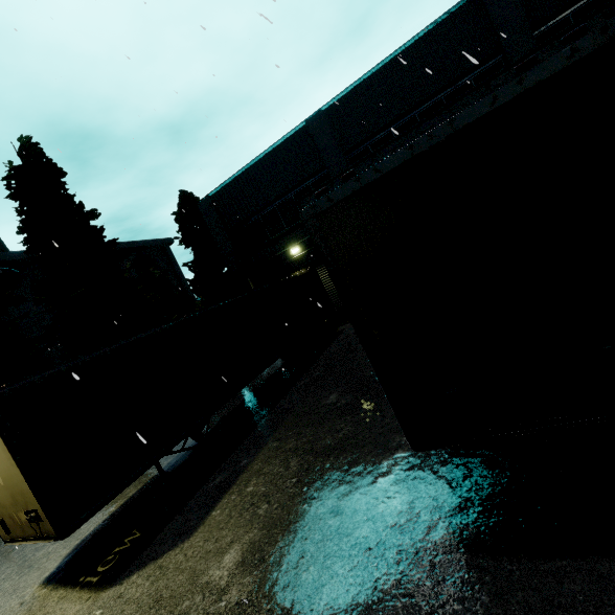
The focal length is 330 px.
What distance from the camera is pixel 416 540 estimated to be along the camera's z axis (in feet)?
11.7

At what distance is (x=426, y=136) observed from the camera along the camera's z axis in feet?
8.25

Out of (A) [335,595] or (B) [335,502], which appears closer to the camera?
(A) [335,595]

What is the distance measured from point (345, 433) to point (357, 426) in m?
0.28

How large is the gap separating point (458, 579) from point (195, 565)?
372 cm

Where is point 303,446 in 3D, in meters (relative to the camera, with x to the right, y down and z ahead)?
(-0.09, 2.87, 6.82)

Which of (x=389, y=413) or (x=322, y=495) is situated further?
(x=389, y=413)

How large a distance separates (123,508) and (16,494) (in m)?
3.31

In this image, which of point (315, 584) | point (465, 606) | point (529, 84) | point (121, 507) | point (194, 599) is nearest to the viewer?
point (529, 84)

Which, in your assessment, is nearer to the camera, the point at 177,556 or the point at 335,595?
the point at 335,595

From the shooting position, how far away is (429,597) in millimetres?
2956

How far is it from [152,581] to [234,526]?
1350mm

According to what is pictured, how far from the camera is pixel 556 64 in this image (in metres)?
2.16

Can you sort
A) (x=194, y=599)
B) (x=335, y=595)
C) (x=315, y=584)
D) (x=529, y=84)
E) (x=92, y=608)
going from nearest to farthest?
(x=529, y=84)
(x=335, y=595)
(x=315, y=584)
(x=194, y=599)
(x=92, y=608)

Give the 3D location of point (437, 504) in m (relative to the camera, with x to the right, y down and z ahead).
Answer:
(1.51, 2.31, 3.90)

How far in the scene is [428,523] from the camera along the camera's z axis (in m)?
3.71

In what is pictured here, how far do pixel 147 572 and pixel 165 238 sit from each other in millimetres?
42348

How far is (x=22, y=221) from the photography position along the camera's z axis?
1334 cm

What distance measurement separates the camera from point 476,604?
9.03ft

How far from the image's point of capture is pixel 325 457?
6007mm

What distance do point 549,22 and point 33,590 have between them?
2215 cm

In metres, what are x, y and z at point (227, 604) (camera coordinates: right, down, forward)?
(-0.95, 3.50, 3.85)

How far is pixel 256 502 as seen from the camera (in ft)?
18.4
